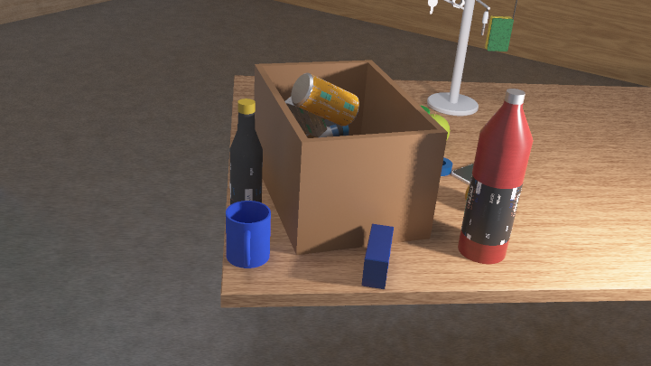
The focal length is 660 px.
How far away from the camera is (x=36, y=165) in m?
2.69

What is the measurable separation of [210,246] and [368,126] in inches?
39.47

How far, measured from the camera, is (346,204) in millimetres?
1146

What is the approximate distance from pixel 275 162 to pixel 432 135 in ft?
1.02

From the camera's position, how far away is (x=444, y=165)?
1.47 meters

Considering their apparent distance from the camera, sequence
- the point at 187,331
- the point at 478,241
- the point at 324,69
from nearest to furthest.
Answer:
the point at 478,241 → the point at 324,69 → the point at 187,331

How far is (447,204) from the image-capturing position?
4.452ft

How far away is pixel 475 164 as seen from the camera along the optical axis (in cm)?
112.7

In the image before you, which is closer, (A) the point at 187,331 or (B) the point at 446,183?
(B) the point at 446,183

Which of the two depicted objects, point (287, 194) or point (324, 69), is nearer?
point (287, 194)

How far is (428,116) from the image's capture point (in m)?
1.19

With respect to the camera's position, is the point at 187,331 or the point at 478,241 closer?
the point at 478,241

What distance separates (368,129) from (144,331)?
3.008 feet

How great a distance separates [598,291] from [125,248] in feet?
5.18

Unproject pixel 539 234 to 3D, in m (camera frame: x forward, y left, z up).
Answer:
(1.278, -0.416, -0.100)

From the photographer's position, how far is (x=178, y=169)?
2.74 metres

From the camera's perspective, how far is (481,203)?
3.708ft

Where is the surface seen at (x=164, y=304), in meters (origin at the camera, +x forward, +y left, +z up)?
(1.992, 0.483, -0.364)

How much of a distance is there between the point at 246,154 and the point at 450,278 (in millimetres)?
418

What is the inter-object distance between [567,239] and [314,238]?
1.638 ft

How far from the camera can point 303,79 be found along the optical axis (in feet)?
4.05

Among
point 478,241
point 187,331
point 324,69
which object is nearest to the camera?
point 478,241

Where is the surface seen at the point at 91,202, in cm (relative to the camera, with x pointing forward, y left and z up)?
(246.8, 86.8, -7.4)
